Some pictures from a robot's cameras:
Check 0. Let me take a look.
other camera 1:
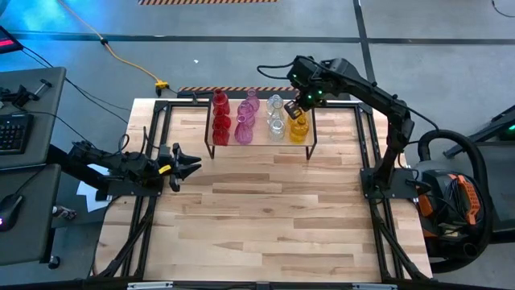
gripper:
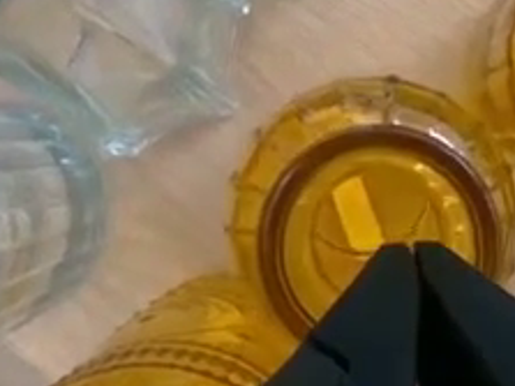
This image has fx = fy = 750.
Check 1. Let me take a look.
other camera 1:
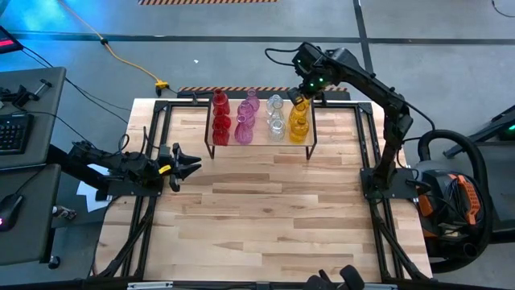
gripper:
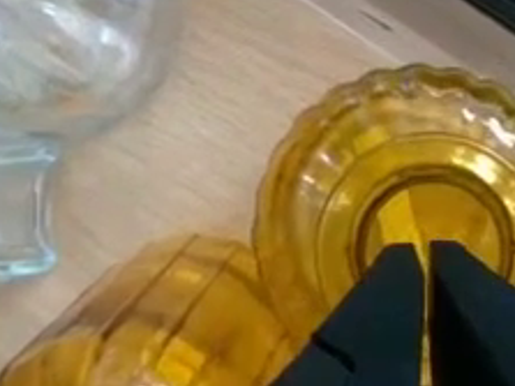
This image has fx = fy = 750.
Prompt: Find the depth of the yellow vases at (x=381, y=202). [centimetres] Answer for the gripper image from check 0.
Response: 12.1

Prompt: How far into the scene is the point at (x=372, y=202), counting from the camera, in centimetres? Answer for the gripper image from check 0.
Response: 12.1

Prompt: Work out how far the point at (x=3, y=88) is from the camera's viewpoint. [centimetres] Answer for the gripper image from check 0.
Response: 22.7

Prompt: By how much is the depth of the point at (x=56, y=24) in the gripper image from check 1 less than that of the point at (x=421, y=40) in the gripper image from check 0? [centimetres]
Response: 5.3

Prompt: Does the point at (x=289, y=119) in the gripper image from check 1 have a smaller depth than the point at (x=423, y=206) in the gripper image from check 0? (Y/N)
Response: N

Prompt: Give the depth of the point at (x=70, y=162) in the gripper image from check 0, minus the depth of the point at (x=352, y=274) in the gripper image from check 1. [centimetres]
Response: 8.1

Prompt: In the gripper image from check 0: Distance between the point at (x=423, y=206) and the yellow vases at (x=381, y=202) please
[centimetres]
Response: 0.7

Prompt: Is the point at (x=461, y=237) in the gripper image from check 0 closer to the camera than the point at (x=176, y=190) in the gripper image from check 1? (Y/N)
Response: Y

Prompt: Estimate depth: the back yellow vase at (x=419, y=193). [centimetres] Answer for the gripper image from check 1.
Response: 12.0

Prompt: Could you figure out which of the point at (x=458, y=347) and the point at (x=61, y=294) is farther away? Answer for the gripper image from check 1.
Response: point at (x=61, y=294)

